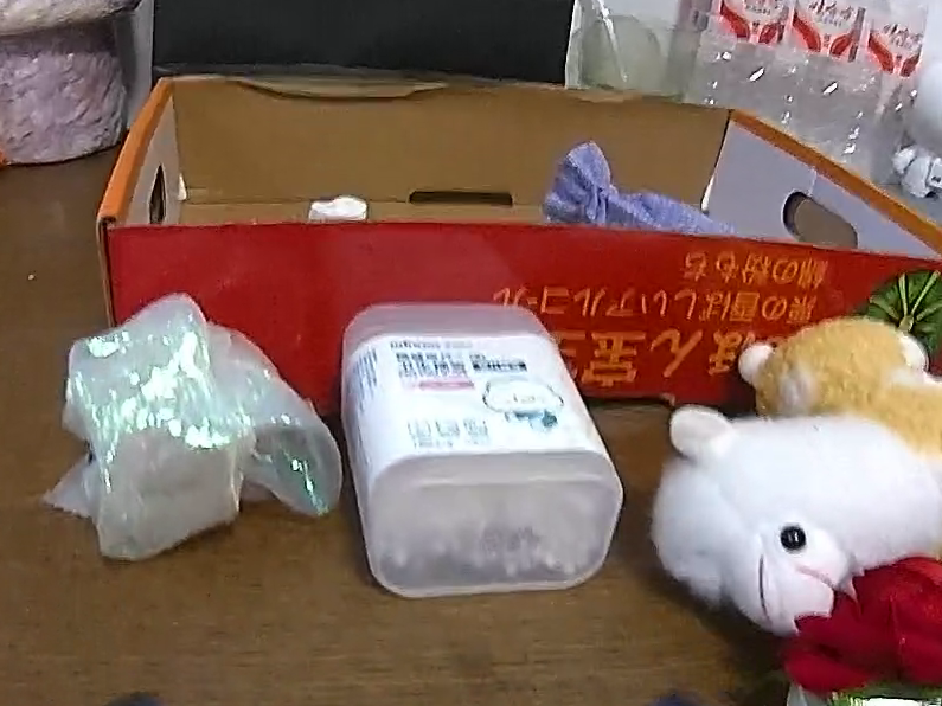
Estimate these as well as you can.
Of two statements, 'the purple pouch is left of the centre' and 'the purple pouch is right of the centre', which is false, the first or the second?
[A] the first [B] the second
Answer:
A
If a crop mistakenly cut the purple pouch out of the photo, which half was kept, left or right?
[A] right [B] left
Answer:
B
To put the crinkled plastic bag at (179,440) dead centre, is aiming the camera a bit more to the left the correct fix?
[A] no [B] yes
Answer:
B
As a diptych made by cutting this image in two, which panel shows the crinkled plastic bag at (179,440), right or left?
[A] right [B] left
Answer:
B
